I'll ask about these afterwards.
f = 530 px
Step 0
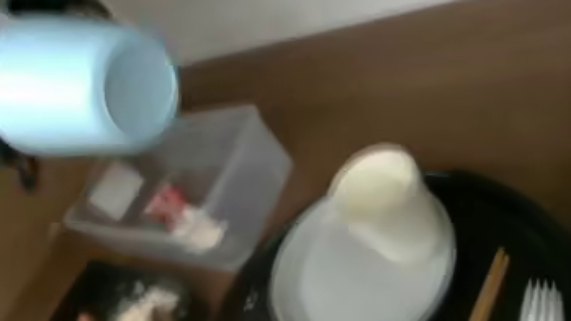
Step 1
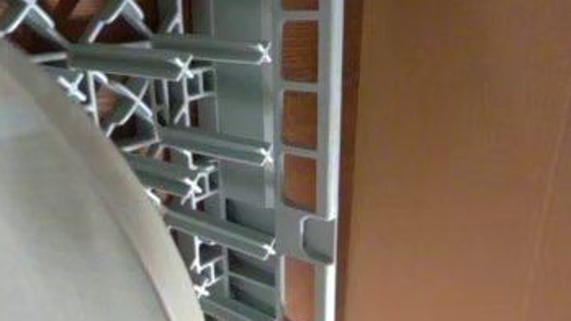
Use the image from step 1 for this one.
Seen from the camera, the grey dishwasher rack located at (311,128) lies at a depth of 322 millimetres.
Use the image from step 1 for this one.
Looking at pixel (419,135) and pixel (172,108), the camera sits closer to pixel (172,108).
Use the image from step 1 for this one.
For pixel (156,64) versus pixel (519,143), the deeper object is pixel (519,143).
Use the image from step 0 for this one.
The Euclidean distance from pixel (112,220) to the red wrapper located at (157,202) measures 101 millimetres.
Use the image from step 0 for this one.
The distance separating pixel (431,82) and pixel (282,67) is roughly 299 millimetres.
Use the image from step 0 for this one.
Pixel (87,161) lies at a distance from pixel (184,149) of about 355 millimetres.
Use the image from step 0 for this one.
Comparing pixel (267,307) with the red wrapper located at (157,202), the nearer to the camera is pixel (267,307).
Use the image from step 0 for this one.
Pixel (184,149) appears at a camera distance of 772 millimetres.
